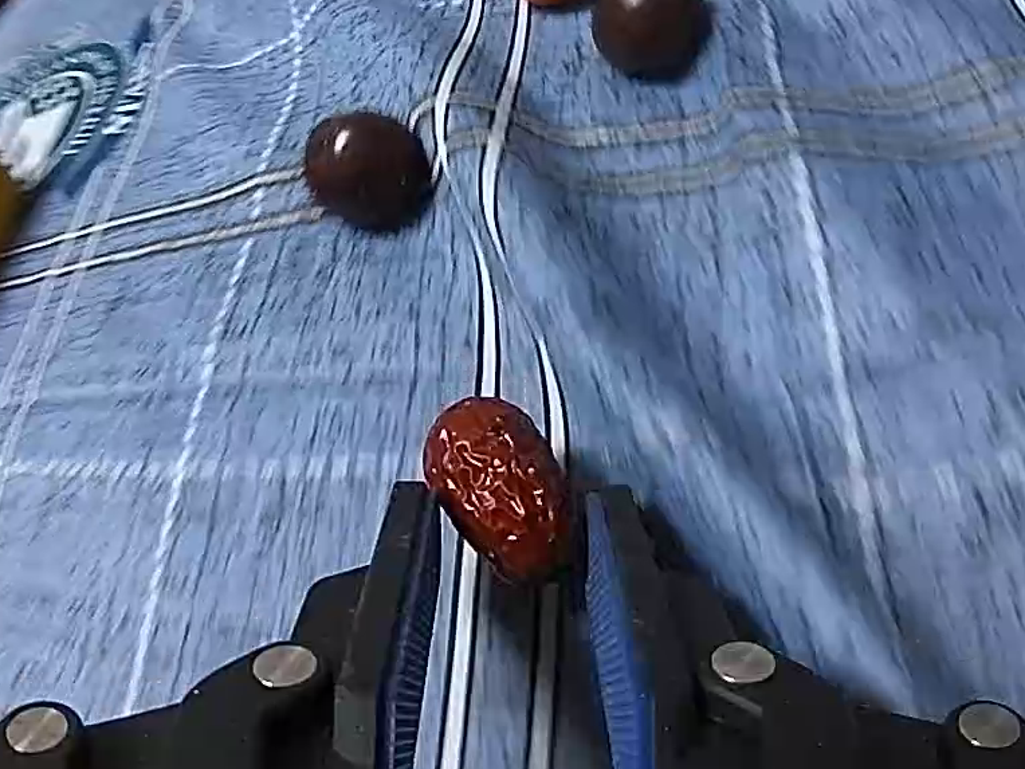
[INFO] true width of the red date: 2 cm
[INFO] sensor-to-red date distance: 12 cm
